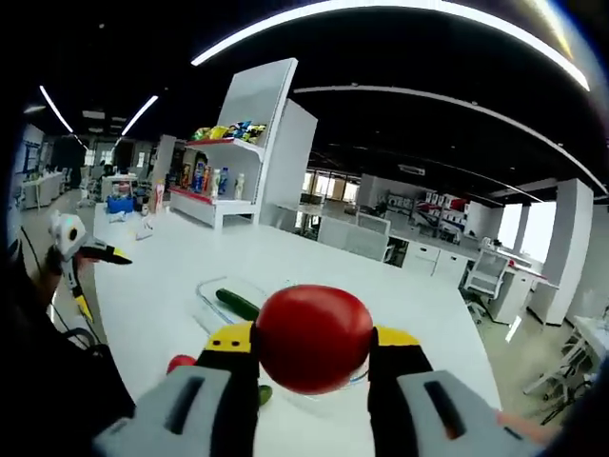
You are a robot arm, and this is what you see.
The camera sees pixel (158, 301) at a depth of 35.9cm.
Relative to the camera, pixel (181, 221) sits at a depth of 103.8cm.
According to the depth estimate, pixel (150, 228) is 70.3cm from the camera.
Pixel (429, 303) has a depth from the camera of 66.5cm.
